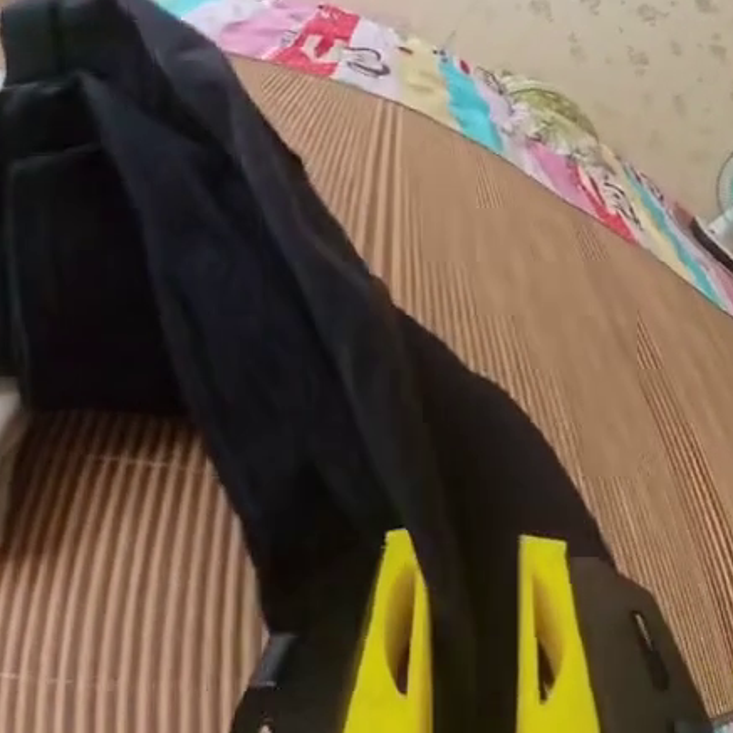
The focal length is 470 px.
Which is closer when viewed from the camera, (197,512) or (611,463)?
(197,512)

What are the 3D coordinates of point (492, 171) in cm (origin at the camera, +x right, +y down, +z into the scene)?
(17.9, -31.9, 74.0)

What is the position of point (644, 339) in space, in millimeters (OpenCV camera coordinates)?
(378, -61, 602)

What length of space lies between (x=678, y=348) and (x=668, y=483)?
1.128 feet

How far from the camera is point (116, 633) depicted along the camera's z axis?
16.7cm

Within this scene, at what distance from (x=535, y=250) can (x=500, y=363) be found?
0.273m

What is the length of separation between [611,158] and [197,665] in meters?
1.680

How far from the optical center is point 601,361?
491 mm

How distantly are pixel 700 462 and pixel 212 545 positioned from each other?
20.59 inches

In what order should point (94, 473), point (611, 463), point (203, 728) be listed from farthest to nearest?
point (611, 463) > point (94, 473) > point (203, 728)

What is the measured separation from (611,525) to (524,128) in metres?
1.086

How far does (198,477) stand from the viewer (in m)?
0.230

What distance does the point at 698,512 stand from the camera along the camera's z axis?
0.389 meters

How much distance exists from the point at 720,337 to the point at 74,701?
3.564ft

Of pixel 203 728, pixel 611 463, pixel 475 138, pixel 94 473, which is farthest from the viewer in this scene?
pixel 475 138

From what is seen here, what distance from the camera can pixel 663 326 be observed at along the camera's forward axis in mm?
673

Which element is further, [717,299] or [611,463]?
[717,299]

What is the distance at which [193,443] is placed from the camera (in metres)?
0.242

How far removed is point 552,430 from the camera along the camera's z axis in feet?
1.208

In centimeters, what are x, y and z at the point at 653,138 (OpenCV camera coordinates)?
(88.9, -87.2, 141.8)

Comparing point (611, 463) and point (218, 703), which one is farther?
point (611, 463)

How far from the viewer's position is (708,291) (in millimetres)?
994

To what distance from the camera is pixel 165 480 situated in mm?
222
